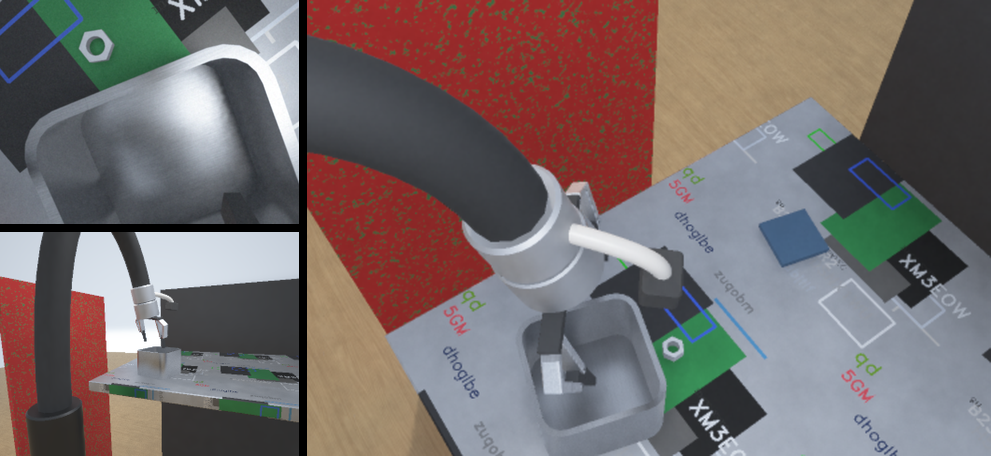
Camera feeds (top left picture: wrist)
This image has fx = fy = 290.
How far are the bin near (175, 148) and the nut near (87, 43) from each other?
9.2 cm
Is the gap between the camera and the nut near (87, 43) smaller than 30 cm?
yes
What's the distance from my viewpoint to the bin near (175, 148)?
19.9 cm
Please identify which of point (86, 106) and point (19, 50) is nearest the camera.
point (86, 106)
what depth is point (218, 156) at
19.9 cm
